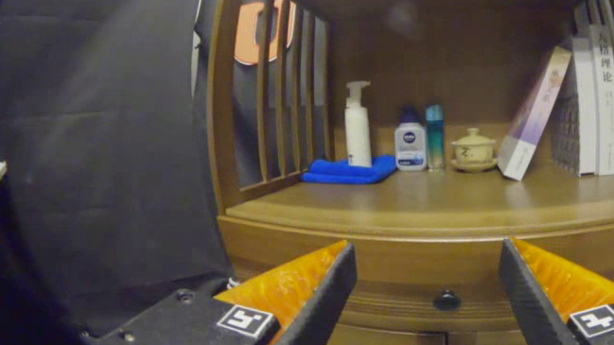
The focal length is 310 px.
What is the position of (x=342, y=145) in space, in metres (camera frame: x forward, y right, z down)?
(0.662, 0.077, -0.069)

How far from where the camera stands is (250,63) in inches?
42.99

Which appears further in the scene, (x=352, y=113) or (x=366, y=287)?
(x=352, y=113)

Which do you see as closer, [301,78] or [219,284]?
[301,78]

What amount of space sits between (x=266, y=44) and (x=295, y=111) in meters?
0.147

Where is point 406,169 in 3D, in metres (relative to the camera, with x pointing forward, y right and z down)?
(0.562, 0.189, -0.005)

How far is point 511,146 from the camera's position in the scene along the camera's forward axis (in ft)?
1.281

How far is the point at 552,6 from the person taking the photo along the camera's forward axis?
355 mm

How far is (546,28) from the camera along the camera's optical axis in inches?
15.32

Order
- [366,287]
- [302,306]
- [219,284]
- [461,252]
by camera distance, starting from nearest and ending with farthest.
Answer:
[302,306] < [461,252] < [366,287] < [219,284]

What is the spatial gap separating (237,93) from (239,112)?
0.089 m

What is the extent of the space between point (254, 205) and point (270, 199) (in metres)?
0.036

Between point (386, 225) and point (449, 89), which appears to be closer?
point (386, 225)

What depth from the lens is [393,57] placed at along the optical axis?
0.565 meters

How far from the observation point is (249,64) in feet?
3.644

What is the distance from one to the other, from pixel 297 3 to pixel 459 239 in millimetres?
536

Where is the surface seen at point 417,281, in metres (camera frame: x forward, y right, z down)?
(0.267, 0.095, 0.125)

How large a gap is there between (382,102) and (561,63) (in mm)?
364

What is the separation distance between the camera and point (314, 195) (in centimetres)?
44.8

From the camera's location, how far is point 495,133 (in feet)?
1.620

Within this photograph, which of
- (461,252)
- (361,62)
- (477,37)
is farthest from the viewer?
(361,62)

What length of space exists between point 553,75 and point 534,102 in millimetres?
59

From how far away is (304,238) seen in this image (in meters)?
0.318
